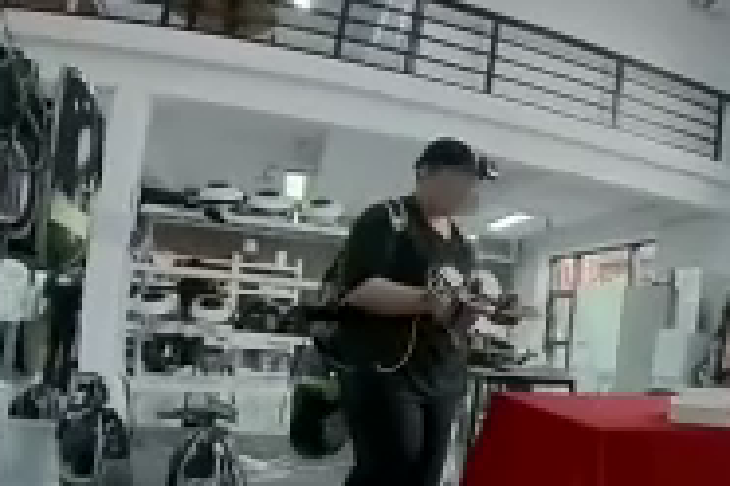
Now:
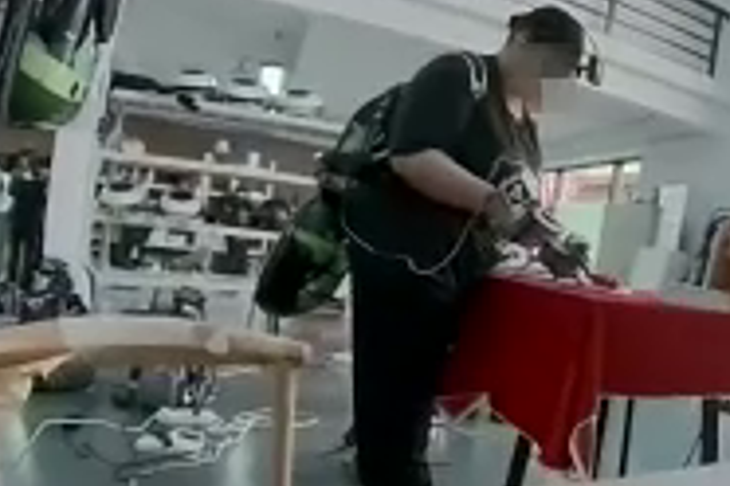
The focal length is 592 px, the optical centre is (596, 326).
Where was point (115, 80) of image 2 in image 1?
[145, 196]
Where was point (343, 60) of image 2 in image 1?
[362, 168]
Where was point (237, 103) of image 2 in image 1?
[261, 215]
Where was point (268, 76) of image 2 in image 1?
[292, 184]
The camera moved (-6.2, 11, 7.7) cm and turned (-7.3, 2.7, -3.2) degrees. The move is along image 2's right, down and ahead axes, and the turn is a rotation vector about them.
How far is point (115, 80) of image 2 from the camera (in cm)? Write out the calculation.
Same point in image 1: (145, 196)
Lens distortion: too large to triangulate
Depth ≈ 309.3 cm
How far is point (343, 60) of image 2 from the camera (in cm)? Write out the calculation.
Same point in image 1: (362, 168)
Lens distortion: too large to triangulate
Depth ≈ 469.5 cm
